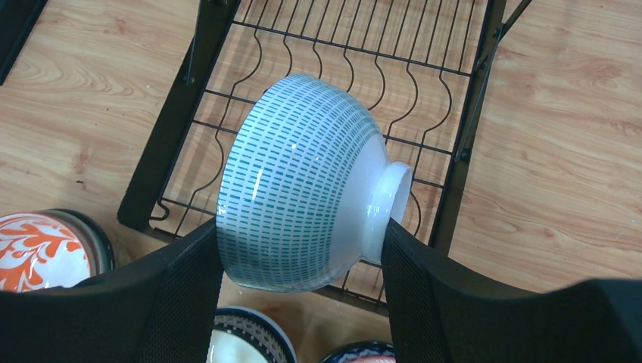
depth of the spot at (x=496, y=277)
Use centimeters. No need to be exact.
The camera is 32 cm from the spot at (x=496, y=277).
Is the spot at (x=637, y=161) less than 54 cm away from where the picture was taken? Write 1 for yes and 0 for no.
1
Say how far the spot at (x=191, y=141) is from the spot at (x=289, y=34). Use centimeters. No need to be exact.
roughly 17 cm
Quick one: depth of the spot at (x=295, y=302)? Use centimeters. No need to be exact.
Roughly 33 cm from the viewpoint.
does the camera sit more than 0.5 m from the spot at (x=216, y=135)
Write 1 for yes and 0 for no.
0
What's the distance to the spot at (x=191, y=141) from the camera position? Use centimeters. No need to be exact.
I'd say 37 cm.
